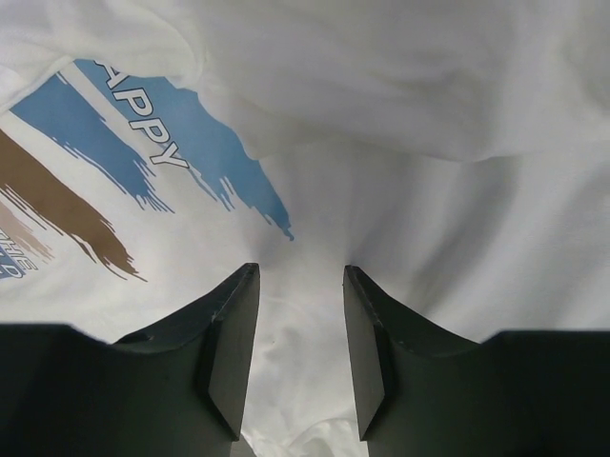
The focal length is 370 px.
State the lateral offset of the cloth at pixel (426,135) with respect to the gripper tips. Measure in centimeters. I'd say 3.9 centimeters to the right.
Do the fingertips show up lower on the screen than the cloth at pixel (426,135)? Yes.
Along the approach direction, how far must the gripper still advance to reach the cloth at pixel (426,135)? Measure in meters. 0.012 meters.
